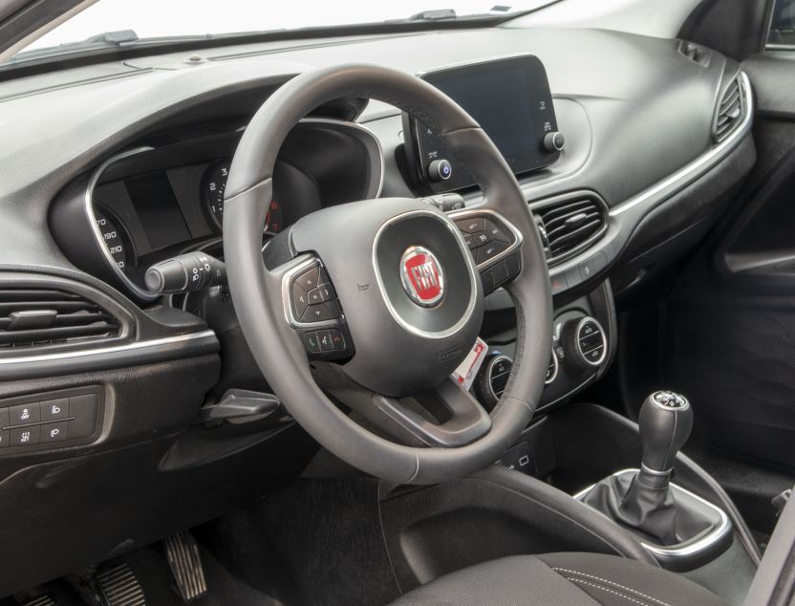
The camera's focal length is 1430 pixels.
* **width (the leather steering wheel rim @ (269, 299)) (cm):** 36
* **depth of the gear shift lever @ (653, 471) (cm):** 157
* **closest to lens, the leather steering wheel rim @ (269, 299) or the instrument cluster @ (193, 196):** leather steering wheel rim
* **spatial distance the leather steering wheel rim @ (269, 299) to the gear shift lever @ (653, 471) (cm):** 59
